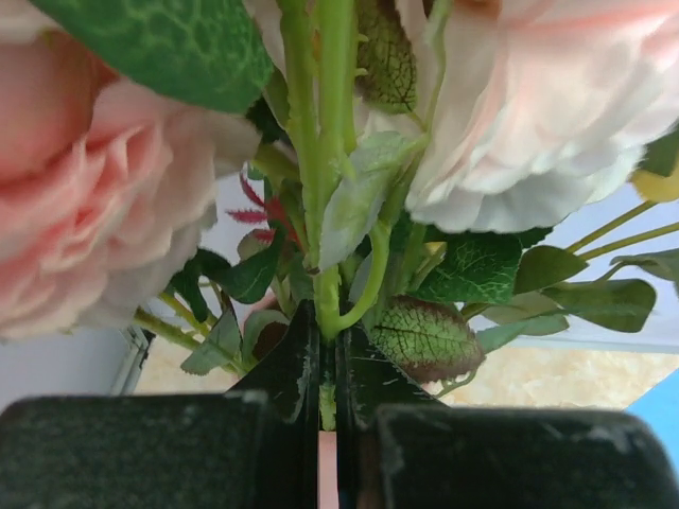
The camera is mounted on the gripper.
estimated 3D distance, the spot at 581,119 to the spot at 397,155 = 3.0 cm
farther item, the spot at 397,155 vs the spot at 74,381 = The spot at 74,381
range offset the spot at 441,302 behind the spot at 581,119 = 5.8 cm
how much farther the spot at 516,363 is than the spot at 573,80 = 43.4 cm
